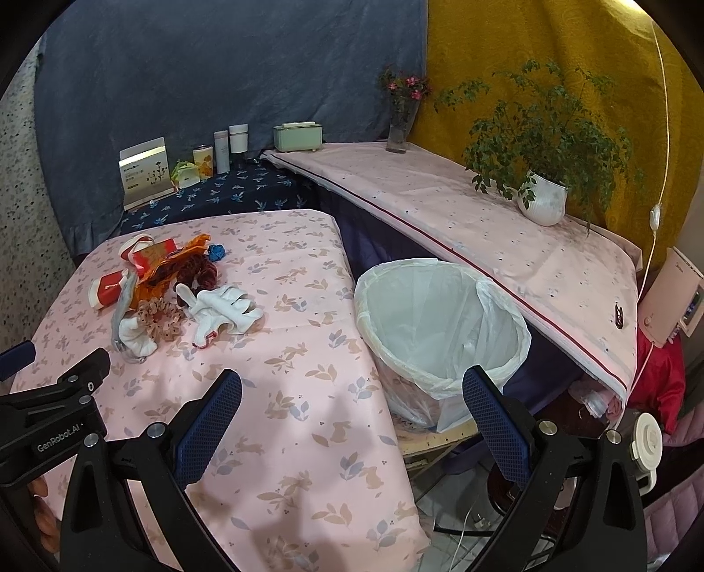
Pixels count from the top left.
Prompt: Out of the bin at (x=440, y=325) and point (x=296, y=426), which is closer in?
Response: point (x=296, y=426)

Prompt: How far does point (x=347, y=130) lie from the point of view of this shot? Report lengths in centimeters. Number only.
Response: 119.0

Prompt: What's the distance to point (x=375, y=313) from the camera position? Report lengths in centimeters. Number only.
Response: 44.6

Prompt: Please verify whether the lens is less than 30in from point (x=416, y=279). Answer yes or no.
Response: yes

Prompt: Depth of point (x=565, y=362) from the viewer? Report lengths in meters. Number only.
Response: 0.452

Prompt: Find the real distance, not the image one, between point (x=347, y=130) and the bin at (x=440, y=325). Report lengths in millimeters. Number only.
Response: 1133

